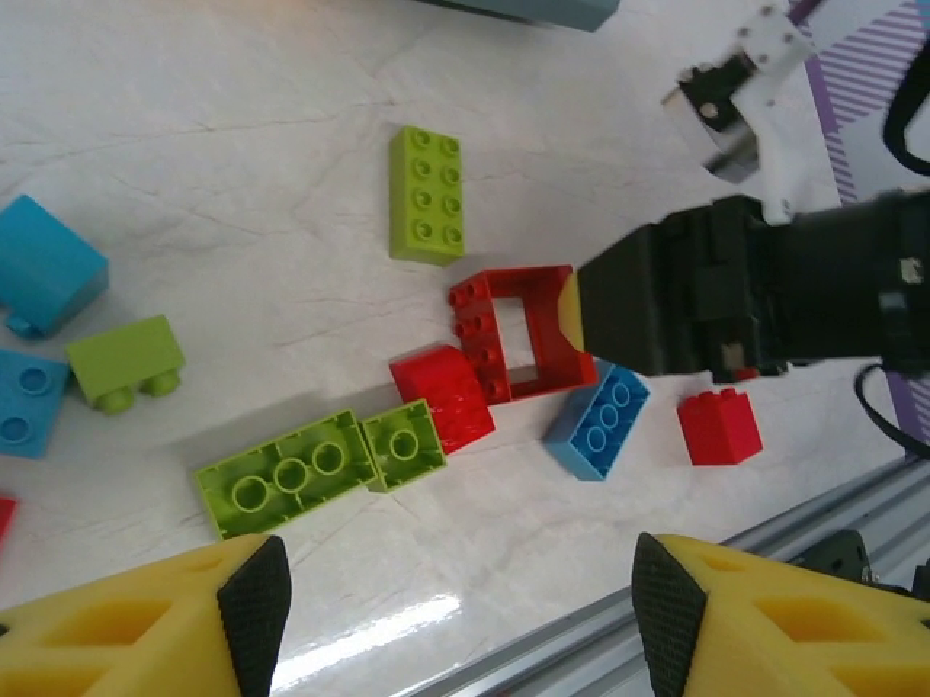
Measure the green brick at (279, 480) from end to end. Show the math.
Actual span: about 6.2 cm
Edges: (209, 510), (365, 445)
Span in the image = sqrt((365 - 209)^2 + (510 - 445)^2) = 169 px
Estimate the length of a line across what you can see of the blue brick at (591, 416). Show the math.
Actual span: about 3.7 cm
Edges: (567, 402), (625, 437)
Span in the image = sqrt((625 - 567)^2 + (437 - 402)^2) = 68 px
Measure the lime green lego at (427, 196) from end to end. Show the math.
Actual span: about 6.5 cm
Edges: (427, 131), (427, 262)
Span in the image = 262 - 131 = 131 px
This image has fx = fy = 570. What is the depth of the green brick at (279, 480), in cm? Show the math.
Depth = focal length * actual span / span in the image = 570 * 6.2 / 169 = 20.9 cm
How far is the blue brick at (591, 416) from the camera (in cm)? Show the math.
Depth = focal length * actual span / span in the image = 570 * 3.7 / 68 = 31.0 cm
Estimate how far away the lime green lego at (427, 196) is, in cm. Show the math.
Depth = focal length * actual span / span in the image = 570 * 6.5 / 131 = 28.3 cm
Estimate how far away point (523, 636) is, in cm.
28.1
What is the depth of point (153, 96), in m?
0.237
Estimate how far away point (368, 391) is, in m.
0.263
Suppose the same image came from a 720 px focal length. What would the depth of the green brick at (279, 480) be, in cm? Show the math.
Depth = focal length * actual span / span in the image = 720 * 6.2 / 169 = 26.4 cm
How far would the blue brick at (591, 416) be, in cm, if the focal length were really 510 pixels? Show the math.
Depth = focal length * actual span / span in the image = 510 * 3.7 / 68 = 27.8 cm
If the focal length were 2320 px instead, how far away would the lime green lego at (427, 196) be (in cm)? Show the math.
Depth = focal length * actual span / span in the image = 2320 * 6.5 / 131 = 115.1 cm
